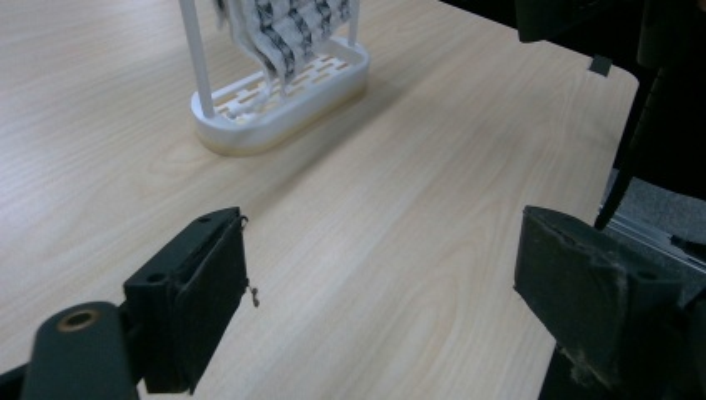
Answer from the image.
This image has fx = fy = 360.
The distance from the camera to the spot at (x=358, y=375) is 0.170 metres.
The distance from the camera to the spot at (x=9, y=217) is 0.204 metres.
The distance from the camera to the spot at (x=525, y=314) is 0.201 metres.
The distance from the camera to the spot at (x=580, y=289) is 0.070 metres.
